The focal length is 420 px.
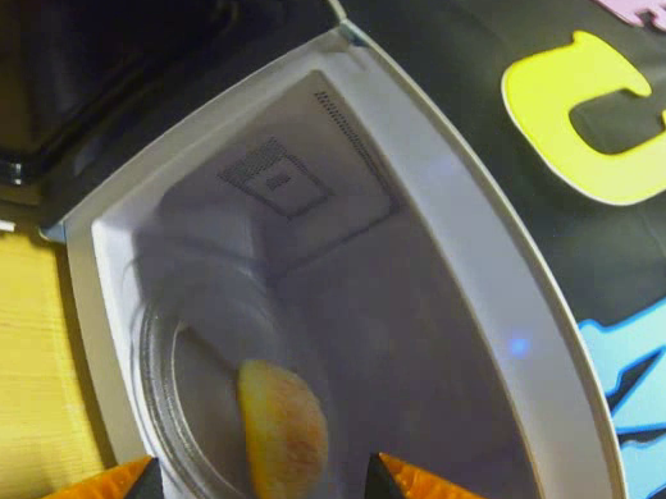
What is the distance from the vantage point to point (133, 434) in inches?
6.86

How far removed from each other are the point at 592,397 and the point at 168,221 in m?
0.269

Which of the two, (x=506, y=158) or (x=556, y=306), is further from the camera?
(x=506, y=158)

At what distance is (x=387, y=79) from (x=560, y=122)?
1.442 feet

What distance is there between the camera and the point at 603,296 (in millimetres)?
422

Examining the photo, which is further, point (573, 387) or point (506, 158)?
point (506, 158)

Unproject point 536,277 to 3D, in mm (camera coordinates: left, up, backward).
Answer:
(-69, -8, -127)

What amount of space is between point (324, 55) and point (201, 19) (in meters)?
0.065

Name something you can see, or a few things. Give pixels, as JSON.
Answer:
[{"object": "dark door window", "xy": [62, 45]}, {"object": "glass turntable", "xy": [190, 403]}]

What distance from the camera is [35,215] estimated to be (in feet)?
0.666

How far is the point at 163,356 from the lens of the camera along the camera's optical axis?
21.8cm

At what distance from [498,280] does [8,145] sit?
9.43 inches

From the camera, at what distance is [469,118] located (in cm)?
51.4

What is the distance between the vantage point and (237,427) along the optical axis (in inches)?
9.34

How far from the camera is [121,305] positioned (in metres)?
0.213

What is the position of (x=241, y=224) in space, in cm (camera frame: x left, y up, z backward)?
(7.8, 2.5, -34.5)

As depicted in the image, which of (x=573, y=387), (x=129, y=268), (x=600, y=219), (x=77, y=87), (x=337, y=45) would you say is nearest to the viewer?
(x=573, y=387)

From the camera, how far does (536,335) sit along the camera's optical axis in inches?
4.76
